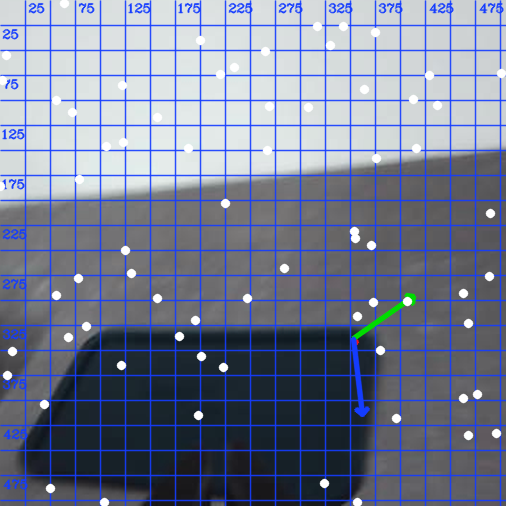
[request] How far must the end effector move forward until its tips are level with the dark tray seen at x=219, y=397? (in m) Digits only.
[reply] 0.340
